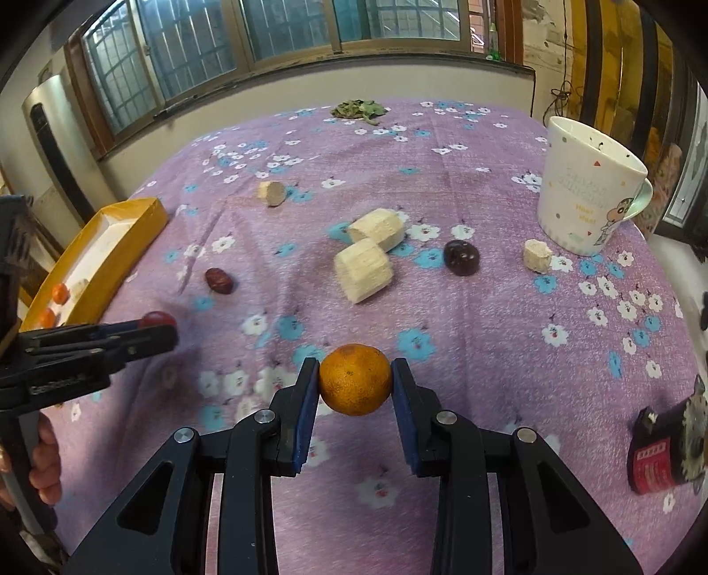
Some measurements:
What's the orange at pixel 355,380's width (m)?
Roughly 0.030 m.
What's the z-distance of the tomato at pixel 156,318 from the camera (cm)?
Roughly 15.3 cm from the viewpoint.
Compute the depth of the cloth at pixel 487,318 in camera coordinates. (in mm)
The depth is 163 mm.
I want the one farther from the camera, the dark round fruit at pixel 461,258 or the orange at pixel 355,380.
The dark round fruit is farther.
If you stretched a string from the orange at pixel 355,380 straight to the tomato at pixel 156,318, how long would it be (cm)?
Around 14.6 cm, point to point.
